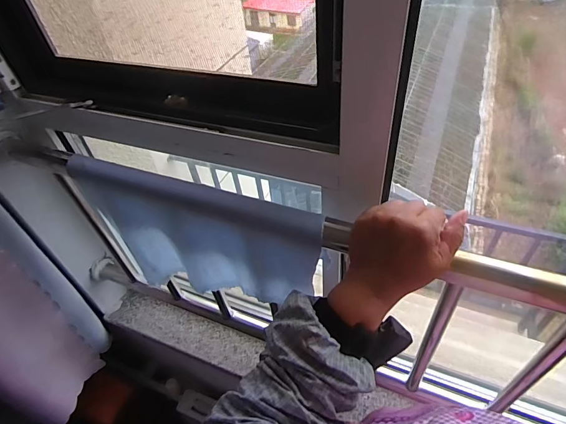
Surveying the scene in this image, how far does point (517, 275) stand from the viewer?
0.360m

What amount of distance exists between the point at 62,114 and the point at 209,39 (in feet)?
1.129

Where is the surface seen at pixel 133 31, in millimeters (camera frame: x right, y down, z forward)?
(-198, -239, 476)

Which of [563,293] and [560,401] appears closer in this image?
[563,293]

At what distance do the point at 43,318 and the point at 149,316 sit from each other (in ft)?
0.764

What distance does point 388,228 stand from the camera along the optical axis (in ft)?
1.146

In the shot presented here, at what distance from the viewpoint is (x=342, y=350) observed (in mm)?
359

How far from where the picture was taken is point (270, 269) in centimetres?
49.9

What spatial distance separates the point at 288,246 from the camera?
45.0 centimetres

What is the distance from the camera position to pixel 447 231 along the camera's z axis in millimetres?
357

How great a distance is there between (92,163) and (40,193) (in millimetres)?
275

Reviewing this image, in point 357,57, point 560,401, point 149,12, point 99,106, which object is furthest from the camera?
point 560,401

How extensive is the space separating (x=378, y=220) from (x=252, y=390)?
8.22 inches

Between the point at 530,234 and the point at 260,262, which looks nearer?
the point at 260,262

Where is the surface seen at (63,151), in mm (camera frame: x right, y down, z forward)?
(-384, -107, 631)

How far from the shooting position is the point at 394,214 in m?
0.358

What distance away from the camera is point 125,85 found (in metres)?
0.607

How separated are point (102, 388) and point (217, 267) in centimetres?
53.5

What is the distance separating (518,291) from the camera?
1.192 feet

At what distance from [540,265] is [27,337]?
1481 millimetres

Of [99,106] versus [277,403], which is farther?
[99,106]

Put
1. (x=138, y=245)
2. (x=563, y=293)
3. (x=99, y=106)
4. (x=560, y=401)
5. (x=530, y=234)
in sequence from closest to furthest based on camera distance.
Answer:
(x=563, y=293) → (x=99, y=106) → (x=138, y=245) → (x=560, y=401) → (x=530, y=234)

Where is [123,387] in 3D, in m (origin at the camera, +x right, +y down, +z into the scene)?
(-0.388, 0.426, 0.874)
